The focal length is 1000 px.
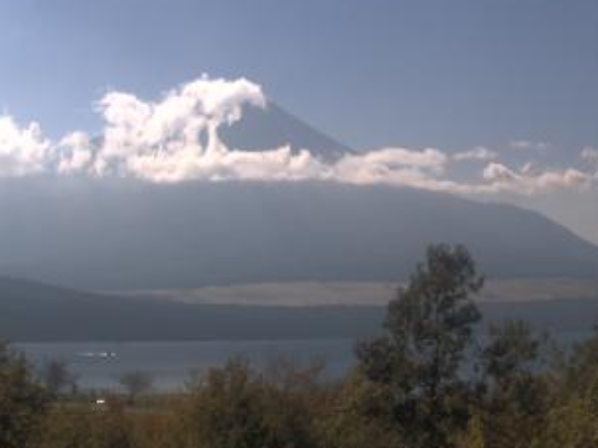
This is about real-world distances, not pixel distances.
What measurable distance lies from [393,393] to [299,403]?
6970 millimetres

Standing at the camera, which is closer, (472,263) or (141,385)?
(472,263)

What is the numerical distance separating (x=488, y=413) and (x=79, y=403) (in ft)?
37.9

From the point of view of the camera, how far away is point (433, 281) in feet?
86.8

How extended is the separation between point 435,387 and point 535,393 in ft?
10.7

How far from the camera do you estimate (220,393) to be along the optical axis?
91.7ft

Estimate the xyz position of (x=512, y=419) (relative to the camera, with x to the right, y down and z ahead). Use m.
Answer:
(5.55, 5.11, 27.32)

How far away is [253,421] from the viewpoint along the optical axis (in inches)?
1052

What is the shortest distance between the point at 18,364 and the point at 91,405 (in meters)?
3.91

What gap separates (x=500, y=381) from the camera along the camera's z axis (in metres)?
27.9

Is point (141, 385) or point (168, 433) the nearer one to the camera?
point (168, 433)

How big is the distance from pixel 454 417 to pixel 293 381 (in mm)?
15498

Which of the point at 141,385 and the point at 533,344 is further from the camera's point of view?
the point at 141,385

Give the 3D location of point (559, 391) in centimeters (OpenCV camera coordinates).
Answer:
(500, 323, 2013)

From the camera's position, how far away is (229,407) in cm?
2715

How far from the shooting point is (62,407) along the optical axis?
25.1 meters

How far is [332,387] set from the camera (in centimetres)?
4273

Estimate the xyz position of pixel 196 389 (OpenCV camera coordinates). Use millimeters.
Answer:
(-3104, 4976, 30335)

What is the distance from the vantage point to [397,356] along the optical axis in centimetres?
2649

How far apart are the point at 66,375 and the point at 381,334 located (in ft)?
143

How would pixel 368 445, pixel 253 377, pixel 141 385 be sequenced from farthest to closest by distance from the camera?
pixel 141 385 → pixel 253 377 → pixel 368 445

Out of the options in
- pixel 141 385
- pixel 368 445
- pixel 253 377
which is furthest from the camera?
pixel 141 385

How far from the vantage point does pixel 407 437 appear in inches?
1020
